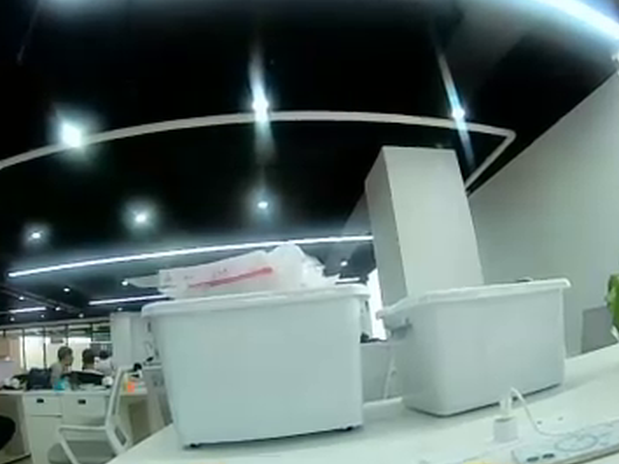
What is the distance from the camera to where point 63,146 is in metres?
2.65

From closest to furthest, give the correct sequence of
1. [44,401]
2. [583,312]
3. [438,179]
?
[44,401], [583,312], [438,179]

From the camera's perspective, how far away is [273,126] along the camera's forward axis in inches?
130.99

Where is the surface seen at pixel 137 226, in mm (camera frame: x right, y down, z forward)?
(-2375, -146, 4706)

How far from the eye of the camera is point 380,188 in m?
3.36

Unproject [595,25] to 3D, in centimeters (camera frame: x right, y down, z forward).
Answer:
(175.9, -147.8, 158.1)

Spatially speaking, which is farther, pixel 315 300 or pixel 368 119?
pixel 368 119

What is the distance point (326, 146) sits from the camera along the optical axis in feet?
11.98

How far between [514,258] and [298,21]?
3.10 metres

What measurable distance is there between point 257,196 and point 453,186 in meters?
2.32

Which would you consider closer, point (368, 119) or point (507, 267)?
point (368, 119)

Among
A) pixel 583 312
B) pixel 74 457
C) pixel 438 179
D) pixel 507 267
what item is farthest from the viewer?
pixel 507 267

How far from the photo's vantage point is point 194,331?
0.63 m

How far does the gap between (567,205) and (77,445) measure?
4089 mm

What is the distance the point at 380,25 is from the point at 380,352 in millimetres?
2195

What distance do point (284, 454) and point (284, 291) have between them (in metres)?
0.28

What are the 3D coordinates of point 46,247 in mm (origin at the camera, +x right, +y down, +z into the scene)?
(-4079, 44, 4637)

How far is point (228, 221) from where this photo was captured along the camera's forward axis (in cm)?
497.2

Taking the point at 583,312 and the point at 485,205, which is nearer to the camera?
the point at 583,312

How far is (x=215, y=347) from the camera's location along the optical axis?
625 mm

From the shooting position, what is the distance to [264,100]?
9.458ft

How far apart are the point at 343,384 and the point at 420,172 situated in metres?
2.82

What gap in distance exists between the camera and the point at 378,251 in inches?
137.70
